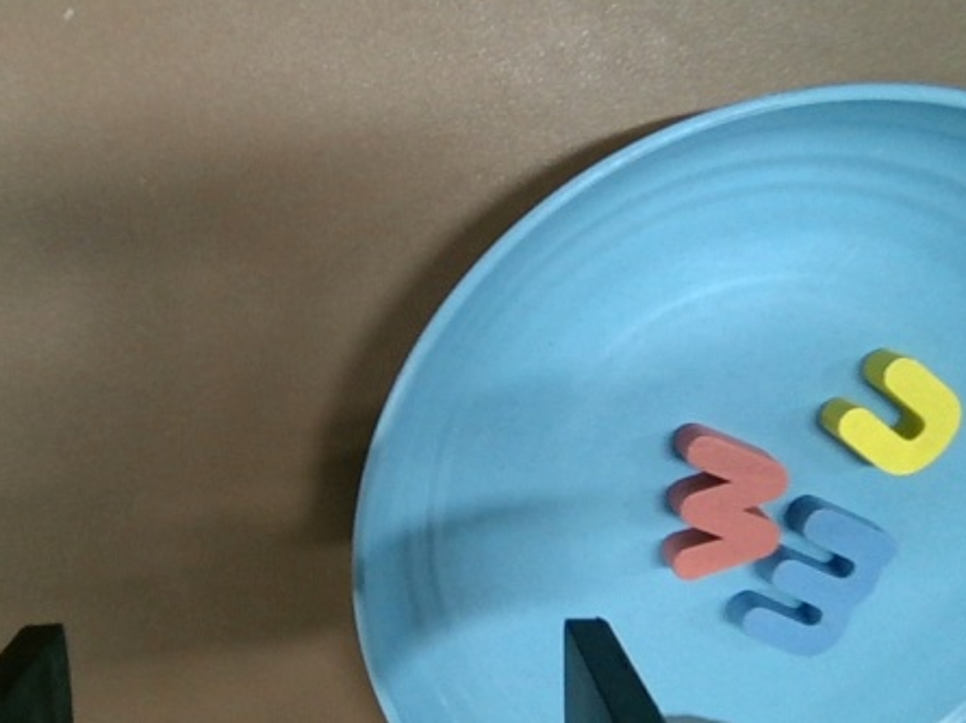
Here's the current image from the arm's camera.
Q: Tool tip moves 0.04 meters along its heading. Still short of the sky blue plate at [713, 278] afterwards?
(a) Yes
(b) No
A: b
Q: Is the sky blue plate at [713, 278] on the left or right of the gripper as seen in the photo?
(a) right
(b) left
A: a
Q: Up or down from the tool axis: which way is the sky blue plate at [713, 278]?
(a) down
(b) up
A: b
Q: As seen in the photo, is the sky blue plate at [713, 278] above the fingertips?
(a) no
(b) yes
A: b
